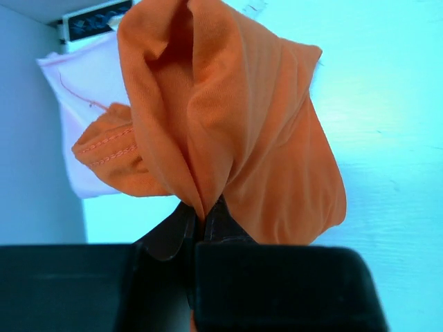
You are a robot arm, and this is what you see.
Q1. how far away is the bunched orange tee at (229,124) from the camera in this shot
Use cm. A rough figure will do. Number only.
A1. 11

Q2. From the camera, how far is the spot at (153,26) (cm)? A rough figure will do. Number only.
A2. 11

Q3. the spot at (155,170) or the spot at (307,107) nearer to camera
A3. spot at (155,170)

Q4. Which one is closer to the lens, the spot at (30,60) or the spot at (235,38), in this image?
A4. spot at (235,38)

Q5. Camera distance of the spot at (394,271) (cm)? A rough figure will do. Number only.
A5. 28

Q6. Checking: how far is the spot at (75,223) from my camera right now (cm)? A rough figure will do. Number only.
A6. 40

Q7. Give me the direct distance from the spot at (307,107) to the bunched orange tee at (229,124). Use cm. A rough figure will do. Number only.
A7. 18

